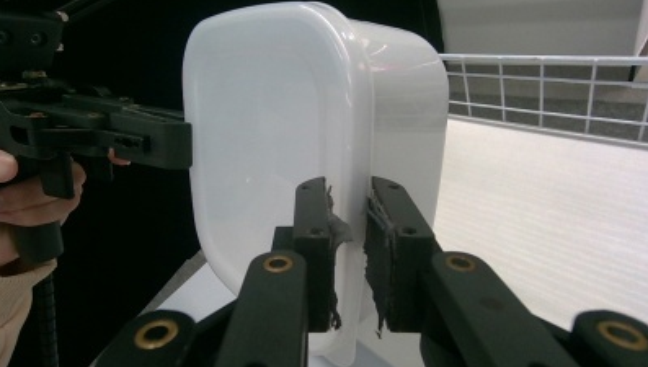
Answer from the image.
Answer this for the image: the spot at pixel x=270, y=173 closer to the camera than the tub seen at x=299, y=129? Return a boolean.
false
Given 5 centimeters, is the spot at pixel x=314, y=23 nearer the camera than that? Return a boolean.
false
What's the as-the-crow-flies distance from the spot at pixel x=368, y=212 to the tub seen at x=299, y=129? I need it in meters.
0.040 meters
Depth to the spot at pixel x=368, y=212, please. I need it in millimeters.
98 millimeters
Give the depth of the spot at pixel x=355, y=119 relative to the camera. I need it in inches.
3.8 inches
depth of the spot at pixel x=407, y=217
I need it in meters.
0.079 meters
